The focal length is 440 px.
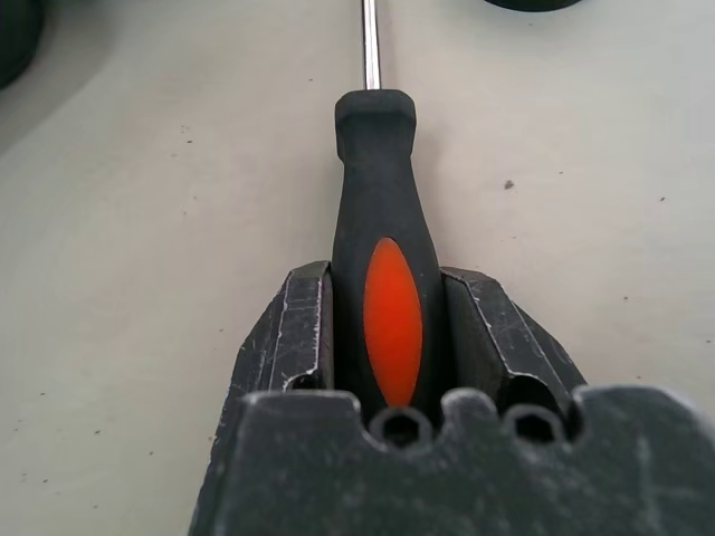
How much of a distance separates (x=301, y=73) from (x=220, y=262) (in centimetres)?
6.1

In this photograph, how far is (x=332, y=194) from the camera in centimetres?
11.3

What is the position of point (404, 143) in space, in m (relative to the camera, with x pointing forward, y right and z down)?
(0.113, 0.013, -0.031)

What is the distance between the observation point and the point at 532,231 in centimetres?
10.6

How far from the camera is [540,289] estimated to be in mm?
99

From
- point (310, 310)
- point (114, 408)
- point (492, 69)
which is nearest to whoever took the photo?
point (310, 310)

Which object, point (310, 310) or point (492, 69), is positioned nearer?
point (310, 310)

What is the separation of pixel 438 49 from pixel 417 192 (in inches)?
1.95

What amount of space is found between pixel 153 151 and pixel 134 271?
37mm

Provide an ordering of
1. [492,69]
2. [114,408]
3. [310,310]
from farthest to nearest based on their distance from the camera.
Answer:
[492,69]
[114,408]
[310,310]

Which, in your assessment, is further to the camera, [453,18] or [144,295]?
[453,18]

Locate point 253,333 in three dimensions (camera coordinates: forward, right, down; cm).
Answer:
(7.8, -1.8, 1.2)

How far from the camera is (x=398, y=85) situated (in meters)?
0.122

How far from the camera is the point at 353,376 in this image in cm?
8.1

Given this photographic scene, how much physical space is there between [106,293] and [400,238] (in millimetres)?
75

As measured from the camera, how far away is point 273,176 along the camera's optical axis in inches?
4.65

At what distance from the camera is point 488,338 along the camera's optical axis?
0.070 metres

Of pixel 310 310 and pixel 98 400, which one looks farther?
pixel 98 400

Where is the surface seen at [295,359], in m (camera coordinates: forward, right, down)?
(0.064, -0.008, 0.013)

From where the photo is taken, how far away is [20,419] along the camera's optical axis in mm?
100

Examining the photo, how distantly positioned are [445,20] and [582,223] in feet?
0.246

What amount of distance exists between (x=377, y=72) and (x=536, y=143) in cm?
4.8

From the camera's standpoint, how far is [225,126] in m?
0.127
